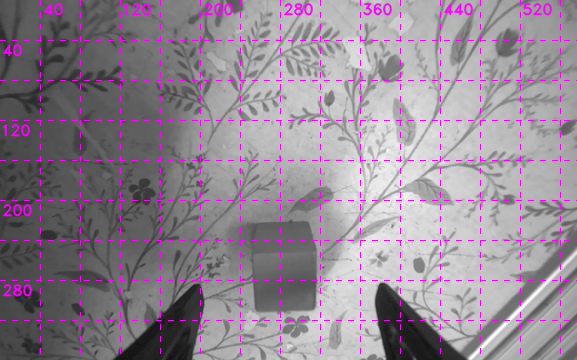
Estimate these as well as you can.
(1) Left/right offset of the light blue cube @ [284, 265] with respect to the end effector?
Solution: 0.1 cm left
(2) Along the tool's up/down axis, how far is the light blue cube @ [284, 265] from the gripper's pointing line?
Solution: 1.4 cm up
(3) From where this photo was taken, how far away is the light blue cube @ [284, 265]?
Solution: 9.2 cm
